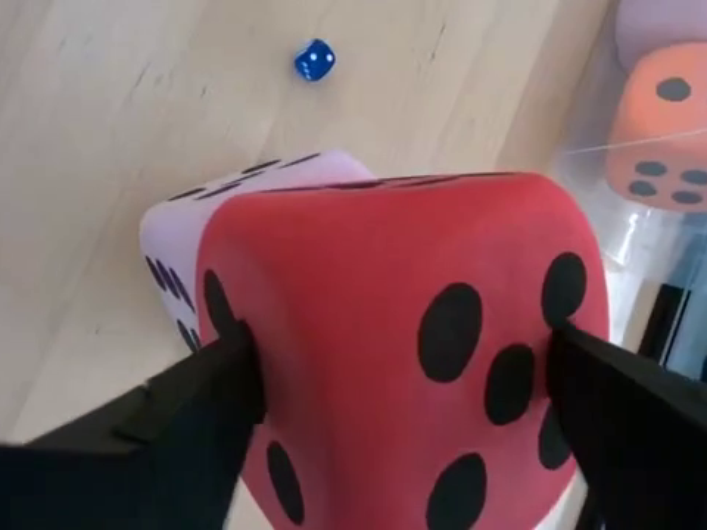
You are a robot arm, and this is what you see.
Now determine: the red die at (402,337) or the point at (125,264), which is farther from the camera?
point at (125,264)
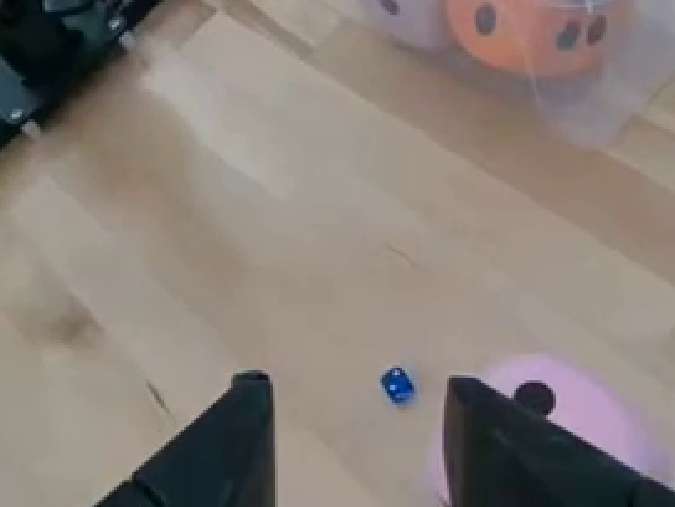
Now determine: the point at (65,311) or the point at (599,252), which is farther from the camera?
point at (65,311)
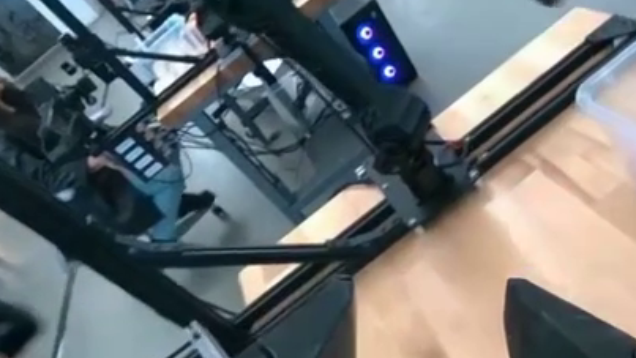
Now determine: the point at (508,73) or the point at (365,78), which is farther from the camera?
point at (508,73)
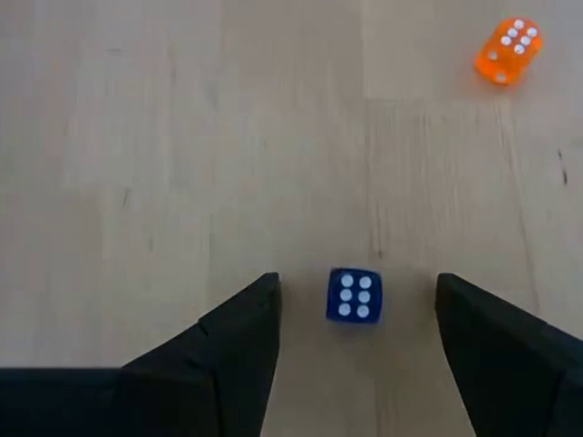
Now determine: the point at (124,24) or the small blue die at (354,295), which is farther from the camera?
point at (124,24)
